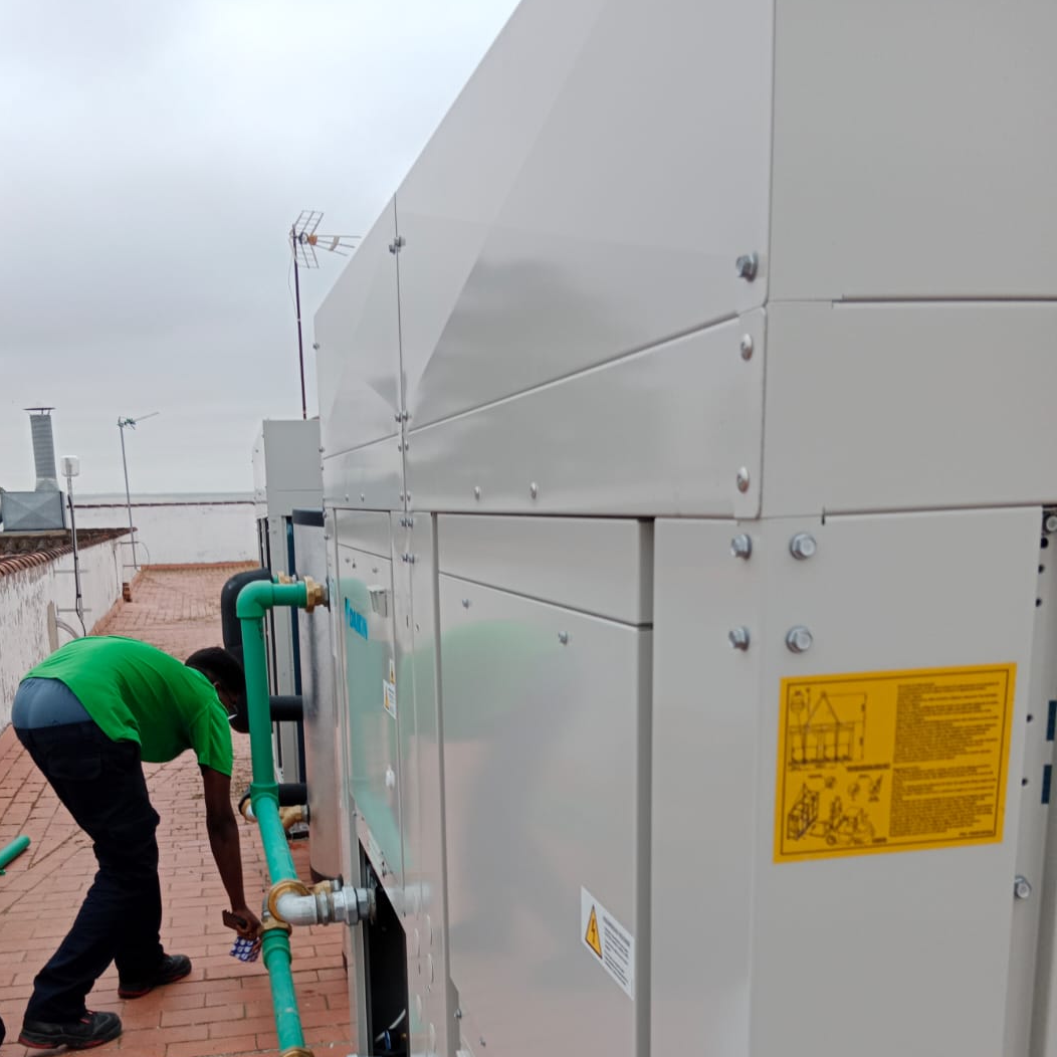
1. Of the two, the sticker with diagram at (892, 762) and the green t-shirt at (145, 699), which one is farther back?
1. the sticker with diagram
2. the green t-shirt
2
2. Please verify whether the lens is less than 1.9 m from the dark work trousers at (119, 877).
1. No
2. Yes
1
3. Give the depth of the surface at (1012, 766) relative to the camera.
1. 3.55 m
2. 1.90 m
2
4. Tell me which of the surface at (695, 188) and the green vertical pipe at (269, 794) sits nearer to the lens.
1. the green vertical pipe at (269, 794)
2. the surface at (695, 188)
2
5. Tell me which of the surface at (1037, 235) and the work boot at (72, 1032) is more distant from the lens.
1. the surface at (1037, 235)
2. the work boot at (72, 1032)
2
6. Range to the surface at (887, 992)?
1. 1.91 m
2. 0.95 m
1
